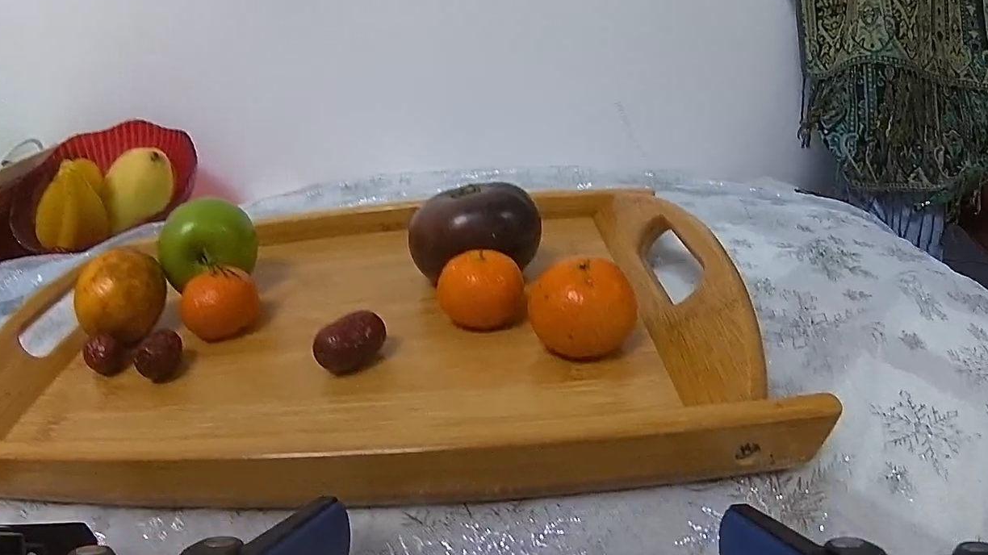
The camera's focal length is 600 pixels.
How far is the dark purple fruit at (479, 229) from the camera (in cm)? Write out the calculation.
Real span ~ 6.6 cm
Opposite edges: (408, 240), (540, 220)
Span in pixels = sqrt((540 - 408)**2 + (240 - 220)**2) = 134 px
Depth = focal length * real span / span in pixels = 600 * 6.6 / 134 = 29.6 cm
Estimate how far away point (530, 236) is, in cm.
28.9
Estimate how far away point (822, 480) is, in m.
0.186
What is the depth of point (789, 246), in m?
0.384
